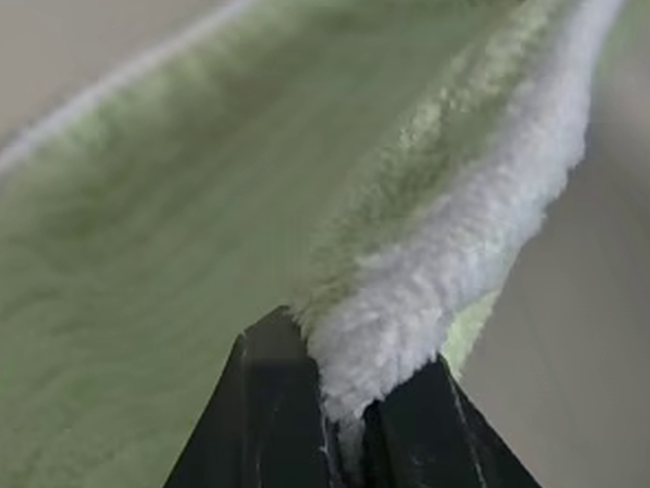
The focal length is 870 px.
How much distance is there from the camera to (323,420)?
70mm

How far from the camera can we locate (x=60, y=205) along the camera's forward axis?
236 millimetres

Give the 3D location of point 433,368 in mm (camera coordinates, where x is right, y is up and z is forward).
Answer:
(9, -11, 76)

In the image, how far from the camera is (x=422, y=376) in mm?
75

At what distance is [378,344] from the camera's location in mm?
76

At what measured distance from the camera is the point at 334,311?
0.258 ft

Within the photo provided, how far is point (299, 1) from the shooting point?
36.0cm

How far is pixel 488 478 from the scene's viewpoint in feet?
0.222

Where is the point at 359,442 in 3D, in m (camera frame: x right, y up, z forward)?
(0.003, -0.016, 0.072)

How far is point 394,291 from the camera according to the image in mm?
80

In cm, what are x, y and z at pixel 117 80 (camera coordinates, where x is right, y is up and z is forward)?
(-6.9, 5.4, 28.3)

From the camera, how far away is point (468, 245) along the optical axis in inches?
3.36
